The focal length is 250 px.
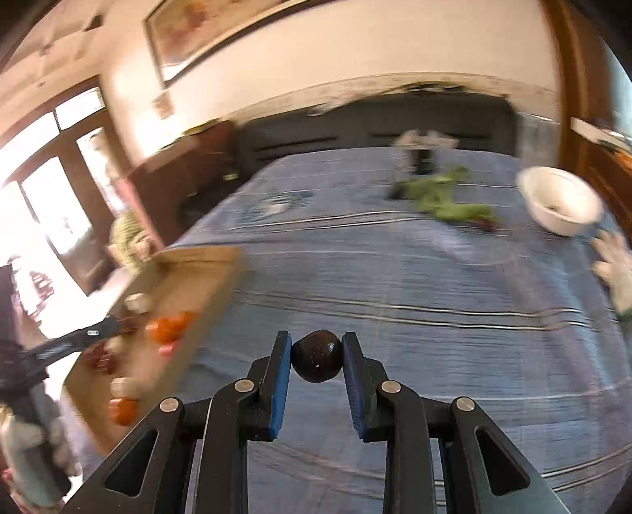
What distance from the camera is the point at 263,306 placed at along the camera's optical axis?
0.895 feet

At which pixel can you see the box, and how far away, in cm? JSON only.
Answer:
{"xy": [195, 278], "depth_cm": 34.1}

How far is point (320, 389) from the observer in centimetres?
18.2

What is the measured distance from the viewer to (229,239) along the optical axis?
404 mm

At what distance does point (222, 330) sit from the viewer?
25.6 cm

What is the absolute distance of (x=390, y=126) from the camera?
1.10 meters

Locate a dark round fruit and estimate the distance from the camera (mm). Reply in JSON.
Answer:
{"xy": [317, 361], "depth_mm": 101}

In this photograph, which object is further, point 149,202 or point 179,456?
point 149,202

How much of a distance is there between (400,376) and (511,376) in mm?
99

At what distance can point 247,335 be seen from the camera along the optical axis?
0.24 m

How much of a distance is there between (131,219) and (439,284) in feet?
7.32

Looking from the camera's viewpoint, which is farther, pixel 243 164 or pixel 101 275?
pixel 101 275

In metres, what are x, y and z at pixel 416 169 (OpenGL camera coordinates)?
(0.194, 0.173, -0.434)

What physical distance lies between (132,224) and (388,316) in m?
2.18

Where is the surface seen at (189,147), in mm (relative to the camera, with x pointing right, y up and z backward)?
(-829, 739, -1385)

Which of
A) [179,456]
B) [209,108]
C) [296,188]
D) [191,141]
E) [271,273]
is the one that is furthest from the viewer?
[209,108]

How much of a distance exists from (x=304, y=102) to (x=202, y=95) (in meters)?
0.99

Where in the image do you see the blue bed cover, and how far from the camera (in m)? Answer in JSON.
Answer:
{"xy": [439, 278], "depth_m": 0.237}

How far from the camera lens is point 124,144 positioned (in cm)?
235.9

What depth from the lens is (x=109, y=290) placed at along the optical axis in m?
1.98
